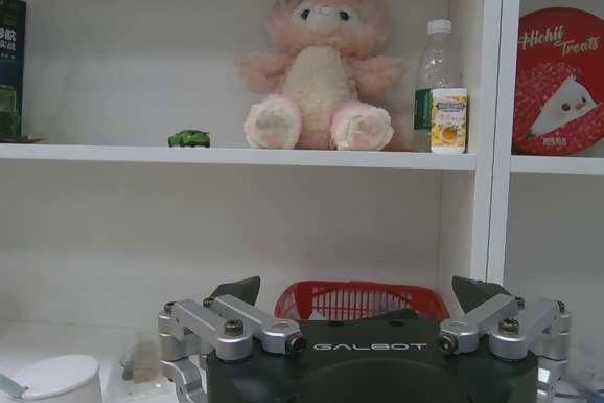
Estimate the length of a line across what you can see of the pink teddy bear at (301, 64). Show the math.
Actual size ≈ 24.2 cm
Opposite edges: (237, 63), (401, 66)
Size in the image = √((401 - 237)² + (66 - 63)²) = 164 px
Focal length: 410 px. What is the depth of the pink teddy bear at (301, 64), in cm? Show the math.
Depth = focal length × actual size / size in the image = 410 × 24.2 / 164 = 60.5 cm
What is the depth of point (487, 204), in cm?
46.8
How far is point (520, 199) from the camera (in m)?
0.698
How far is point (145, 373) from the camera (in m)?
0.611
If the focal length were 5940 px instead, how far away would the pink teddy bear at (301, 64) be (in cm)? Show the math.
Depth = focal length × actual size / size in the image = 5940 × 24.2 / 164 = 876.5 cm
